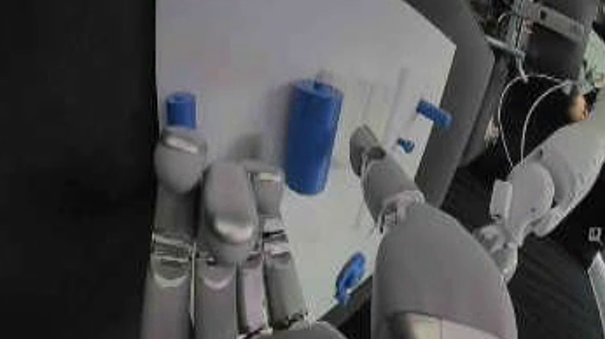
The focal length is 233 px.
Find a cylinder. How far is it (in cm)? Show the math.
Position in the image: (315, 137)
Opposite edges: (286, 134), (334, 140)
Apparent span = √((334 − 286)² + (140 − 134)²) = 48 px
Actual span ≈ 3.2 cm
Distance = focal length × actual span / apparent span = 233 × 3.2 / 48 = 15.5 cm
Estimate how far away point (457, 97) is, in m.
0.388
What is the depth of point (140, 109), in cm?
10.1
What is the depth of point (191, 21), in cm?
9.7
